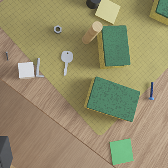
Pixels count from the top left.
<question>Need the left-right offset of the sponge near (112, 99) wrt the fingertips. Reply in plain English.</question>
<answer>Relative to the jaws, the side-to-side position of the sponge near (112, 99) is 69 mm right.</answer>
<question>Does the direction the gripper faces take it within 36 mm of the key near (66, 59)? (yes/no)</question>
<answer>no</answer>
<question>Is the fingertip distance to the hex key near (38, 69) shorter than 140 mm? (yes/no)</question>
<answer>no</answer>
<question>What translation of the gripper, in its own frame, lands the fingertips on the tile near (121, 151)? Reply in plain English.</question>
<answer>Relative to the gripper's fingertips, the tile near (121, 151) is positioned 92 mm right, 265 mm down and 240 mm forward.</answer>
